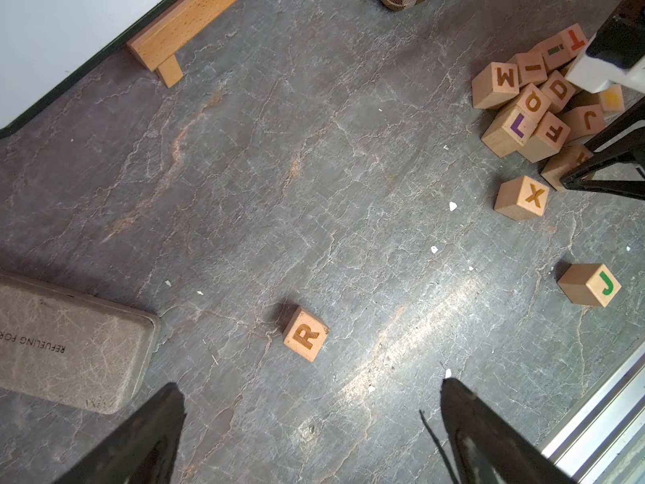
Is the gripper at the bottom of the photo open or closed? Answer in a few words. It is open.
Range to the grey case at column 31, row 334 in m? 0.194
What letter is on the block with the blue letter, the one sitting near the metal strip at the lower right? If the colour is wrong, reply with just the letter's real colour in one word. Green
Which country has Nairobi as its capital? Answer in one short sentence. Nairobi is the capital of Kenya.
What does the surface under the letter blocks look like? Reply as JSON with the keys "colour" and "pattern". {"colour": "grey", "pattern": "marble-like veins"}
